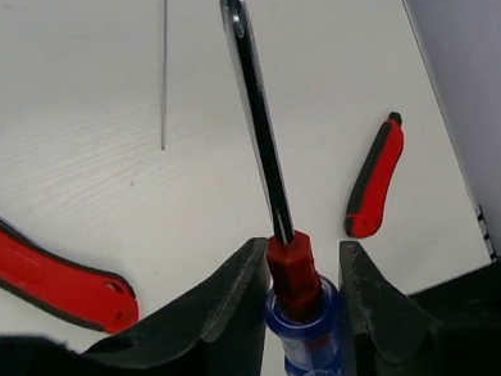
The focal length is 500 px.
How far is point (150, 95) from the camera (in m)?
0.38
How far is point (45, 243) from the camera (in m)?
0.33
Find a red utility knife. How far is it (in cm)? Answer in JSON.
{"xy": [90, 298], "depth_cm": 32.2}
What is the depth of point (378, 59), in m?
0.55
